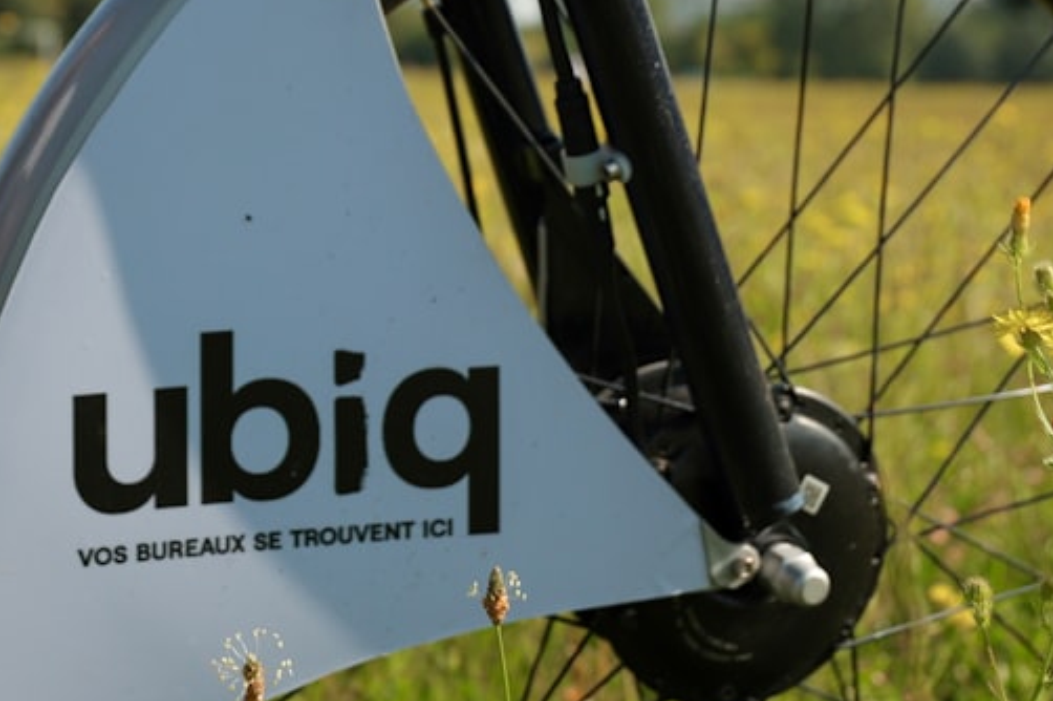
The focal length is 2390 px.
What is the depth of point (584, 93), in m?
0.968
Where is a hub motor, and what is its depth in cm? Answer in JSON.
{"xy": [749, 613], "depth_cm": 98.2}
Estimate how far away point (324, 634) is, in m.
0.936
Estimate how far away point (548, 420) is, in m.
0.956
